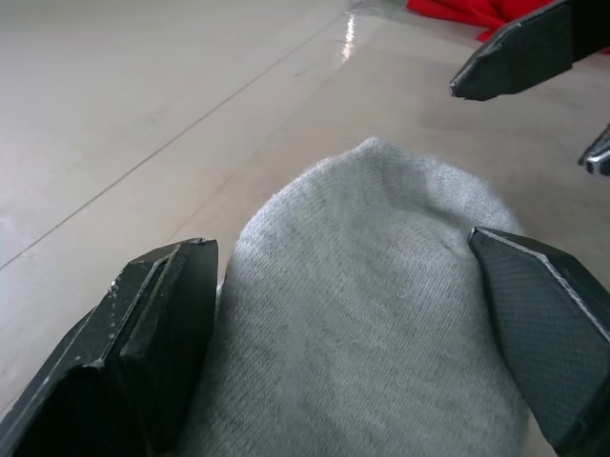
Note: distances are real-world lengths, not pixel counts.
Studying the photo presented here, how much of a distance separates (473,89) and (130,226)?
0.465ft

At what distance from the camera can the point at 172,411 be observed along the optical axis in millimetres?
62

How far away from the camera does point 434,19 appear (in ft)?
1.03

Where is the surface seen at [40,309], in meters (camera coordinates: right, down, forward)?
(-0.074, 0.024, 0.104)

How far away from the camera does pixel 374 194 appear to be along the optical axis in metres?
0.11

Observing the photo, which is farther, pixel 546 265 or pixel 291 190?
pixel 291 190

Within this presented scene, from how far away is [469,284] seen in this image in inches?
3.60

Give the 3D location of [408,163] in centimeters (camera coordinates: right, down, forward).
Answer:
(3.2, -1.9, 11.5)

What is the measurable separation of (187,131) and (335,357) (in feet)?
0.46

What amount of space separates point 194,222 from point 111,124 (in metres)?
0.09

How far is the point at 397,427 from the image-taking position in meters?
0.07

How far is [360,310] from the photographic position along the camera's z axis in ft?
0.28

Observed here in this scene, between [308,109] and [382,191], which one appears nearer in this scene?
[382,191]

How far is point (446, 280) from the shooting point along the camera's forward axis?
9.2cm

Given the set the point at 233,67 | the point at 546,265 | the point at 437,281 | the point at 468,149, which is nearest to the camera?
the point at 546,265

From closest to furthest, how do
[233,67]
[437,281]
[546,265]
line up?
[546,265] → [437,281] → [233,67]

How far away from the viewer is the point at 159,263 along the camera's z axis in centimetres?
7.6

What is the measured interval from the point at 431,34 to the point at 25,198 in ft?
0.93

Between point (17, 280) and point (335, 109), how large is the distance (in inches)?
6.08

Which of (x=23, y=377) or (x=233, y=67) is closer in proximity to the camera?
(x=23, y=377)

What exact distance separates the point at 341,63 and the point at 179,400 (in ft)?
0.76

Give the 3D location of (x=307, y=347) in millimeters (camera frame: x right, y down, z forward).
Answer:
(0, 25, 77)

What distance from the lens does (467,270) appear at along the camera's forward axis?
0.09 m
